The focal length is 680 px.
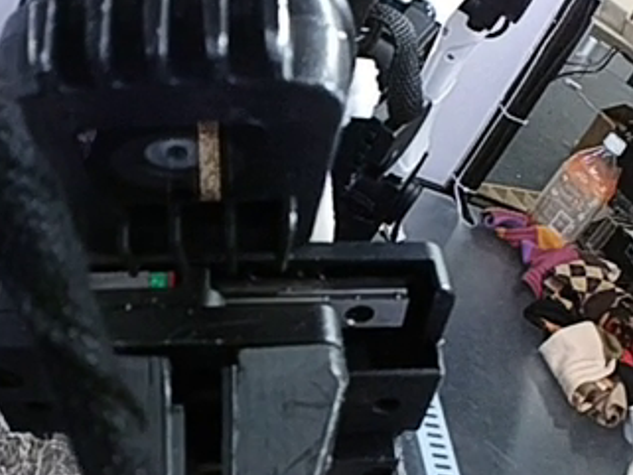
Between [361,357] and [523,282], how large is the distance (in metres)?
0.791

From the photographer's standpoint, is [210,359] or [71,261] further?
[210,359]

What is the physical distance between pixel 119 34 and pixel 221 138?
0.64 inches

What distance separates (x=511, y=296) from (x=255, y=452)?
77.8cm

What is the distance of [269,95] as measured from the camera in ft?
0.206

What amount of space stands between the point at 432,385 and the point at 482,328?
2.080 ft

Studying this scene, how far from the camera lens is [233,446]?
0.364 ft

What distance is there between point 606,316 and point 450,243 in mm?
228

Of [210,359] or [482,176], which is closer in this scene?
[210,359]

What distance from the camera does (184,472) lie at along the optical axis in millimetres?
114

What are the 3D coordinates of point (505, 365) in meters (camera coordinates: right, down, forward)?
(0.212, 0.135, 0.724)

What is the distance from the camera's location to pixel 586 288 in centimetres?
83.3

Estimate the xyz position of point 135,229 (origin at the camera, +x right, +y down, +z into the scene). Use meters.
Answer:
(-0.025, -0.001, 0.091)

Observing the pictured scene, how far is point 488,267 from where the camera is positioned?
87.1 centimetres

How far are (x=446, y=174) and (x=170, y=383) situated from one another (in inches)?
34.67

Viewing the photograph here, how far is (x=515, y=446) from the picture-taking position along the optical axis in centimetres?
63.2

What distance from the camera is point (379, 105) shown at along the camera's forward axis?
0.246 meters

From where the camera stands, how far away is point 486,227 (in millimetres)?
955

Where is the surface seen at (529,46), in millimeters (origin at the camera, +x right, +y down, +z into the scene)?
(287, -253, 853)

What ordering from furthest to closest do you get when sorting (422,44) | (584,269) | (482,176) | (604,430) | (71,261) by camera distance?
(482,176) → (584,269) → (604,430) → (422,44) → (71,261)

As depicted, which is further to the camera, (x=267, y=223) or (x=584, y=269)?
(x=584, y=269)

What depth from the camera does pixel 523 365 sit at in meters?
0.741

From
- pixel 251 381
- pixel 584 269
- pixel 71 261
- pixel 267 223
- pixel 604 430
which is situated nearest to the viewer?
pixel 71 261
